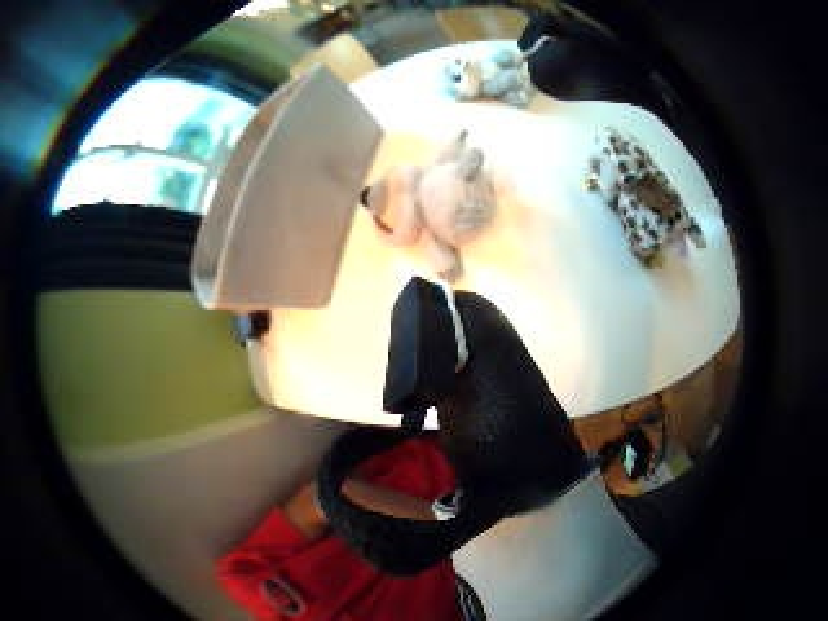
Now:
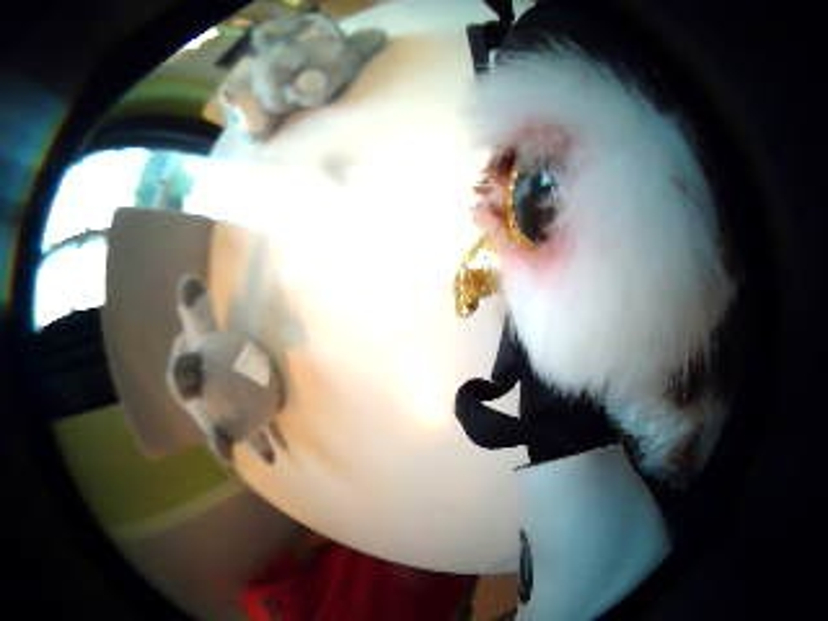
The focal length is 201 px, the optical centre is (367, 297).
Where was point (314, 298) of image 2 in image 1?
[521, 171]
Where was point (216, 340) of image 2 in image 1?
[483, 165]
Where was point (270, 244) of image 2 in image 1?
[483, 147]
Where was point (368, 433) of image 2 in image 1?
[551, 231]
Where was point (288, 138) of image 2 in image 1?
[487, 108]
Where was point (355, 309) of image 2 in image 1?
[543, 177]
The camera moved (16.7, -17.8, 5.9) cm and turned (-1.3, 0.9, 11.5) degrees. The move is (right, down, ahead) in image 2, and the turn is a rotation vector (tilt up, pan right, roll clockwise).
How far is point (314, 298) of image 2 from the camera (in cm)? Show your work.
In image 1: (521, 171)
Lens distortion: too large to triangulate
Estimated depth ≈ 10.6 cm
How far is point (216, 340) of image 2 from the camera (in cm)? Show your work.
In image 1: (483, 165)
Lens distortion: too large to triangulate
Estimated depth ≈ 9.8 cm
